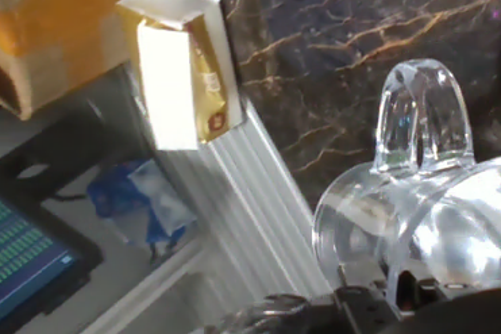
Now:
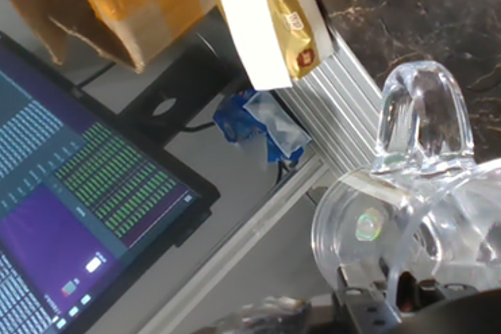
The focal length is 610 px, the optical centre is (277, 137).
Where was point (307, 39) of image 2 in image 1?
[221, 102]
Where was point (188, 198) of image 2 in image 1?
[66, 259]
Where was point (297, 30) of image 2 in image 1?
[213, 92]
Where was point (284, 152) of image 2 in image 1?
[165, 229]
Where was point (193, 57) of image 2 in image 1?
[72, 123]
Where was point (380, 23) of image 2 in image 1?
[298, 94]
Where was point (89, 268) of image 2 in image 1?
out of view
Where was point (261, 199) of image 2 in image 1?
[130, 281]
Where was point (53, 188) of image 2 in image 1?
out of view
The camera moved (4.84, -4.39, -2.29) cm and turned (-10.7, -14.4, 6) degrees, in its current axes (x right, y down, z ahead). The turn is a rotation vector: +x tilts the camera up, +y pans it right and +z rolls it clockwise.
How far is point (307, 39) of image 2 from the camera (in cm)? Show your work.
In image 1: (221, 102)
Lens distortion: small
With the camera's turn undone = (221, 102) rotated by (10.7, 14.4, -6) degrees = (366, -18)
Shift in x = 366 - 307 = 59 px
Pixels from centre = 366 - 277 = 89 px
Depth = (focal length * move right - pixels from centre * move ahead) / shift = (610 * 4.84 - 89 * (-2.29)) / 59 = (2952.4 - (-203.81)) / 59 = 3156.21 / 59 = 53.5 cm
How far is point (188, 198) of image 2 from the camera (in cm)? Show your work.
In image 1: (66, 259)
Lens distortion: small
With the camera's turn undone = (66, 259) rotated by (10.7, 14.4, -6) degrees = (237, 152)
Shift in x = 237 - 188 = 49 px
Pixels from centre = 237 - 277 = -40 px
Depth = (focal length * move right - pixels from centre * move ahead) / shift = (610 * 4.84 - (-40) * (-2.29)) / 49 = (2952.4 - 91.6) / 49 = 2860.8 / 49 = 58.4 cm
